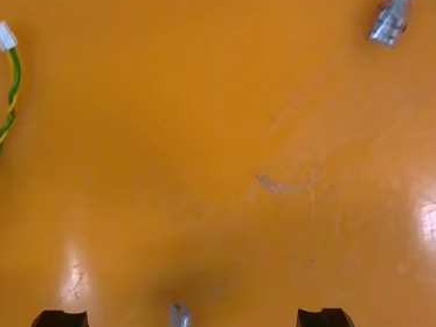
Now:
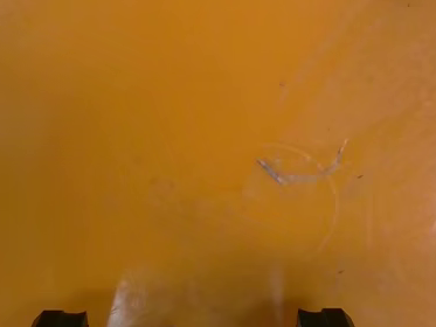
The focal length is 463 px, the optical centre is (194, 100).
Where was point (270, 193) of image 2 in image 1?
[263, 197]
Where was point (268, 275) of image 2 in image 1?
[258, 260]
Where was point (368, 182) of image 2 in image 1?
[338, 191]
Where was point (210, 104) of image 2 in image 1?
[221, 129]
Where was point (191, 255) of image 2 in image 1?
[198, 243]
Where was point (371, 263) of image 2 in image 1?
[338, 253]
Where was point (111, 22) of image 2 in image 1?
[148, 65]
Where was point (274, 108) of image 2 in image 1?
[269, 133]
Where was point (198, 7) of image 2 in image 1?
[215, 56]
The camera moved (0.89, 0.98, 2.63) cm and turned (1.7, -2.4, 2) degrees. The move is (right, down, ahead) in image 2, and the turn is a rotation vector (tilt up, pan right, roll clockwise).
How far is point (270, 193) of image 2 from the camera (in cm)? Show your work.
Same point in image 1: (263, 197)
Lens distortion: small
Without the rotation = (263, 197) rotated by (-1.7, 2.4, -2) degrees = (287, 209)
Parallax in x = 287 - 270 = 17 px
Pixels from centre = 287 - 194 = 93 px
Depth = (focal length * move right - pixels from centre * move ahead) / parallax = (463 * 0.89 - 93 * 2.63) / 17 = (412.07 - 244.59) / 17 = 167.48 / 17 = 9.9 cm
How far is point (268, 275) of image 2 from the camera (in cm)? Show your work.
Same point in image 1: (258, 260)
Lens distortion: small
Without the rotation = (258, 260) rotated by (-1.7, 2.4, -2) degrees = (285, 274)
Parallax in x = 285 - 268 = 17 px
Pixels from centre = 285 - 194 = 91 px
Depth = (focal length * move right - pixels from centre * move ahead) / parallax = (463 * 0.89 - 91 * 2.63) / 17 = (412.07 - 239.33) / 17 = 172.74 / 17 = 10.2 cm
